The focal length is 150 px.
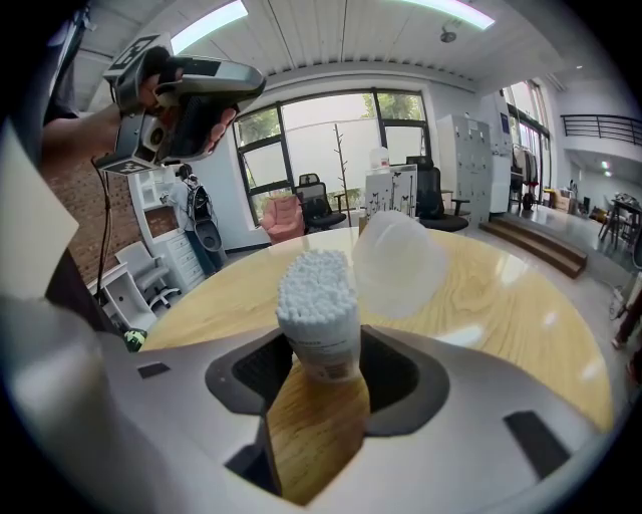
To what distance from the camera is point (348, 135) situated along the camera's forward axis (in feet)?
7.37

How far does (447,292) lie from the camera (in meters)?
0.15

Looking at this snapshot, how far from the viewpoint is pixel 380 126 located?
6.952ft

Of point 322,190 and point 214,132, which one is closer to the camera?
point 214,132

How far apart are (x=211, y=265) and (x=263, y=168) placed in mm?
1962

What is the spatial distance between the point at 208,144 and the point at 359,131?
298.8 centimetres

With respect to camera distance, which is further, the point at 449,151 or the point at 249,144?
the point at 249,144

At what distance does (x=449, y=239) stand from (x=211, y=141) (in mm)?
410

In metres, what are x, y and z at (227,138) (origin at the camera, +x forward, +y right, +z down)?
(2.038, -1.741, -2.039)

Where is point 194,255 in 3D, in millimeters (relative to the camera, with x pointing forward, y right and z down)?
(1813, -1913, 45)

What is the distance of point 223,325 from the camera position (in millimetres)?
160

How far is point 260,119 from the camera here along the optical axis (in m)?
2.16

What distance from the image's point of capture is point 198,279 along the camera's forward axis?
72.01 inches

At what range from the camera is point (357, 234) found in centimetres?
37.9

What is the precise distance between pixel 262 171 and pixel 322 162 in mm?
1154

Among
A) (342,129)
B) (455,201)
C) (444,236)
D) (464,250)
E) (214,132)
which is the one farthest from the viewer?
(342,129)

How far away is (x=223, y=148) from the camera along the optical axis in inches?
83.14
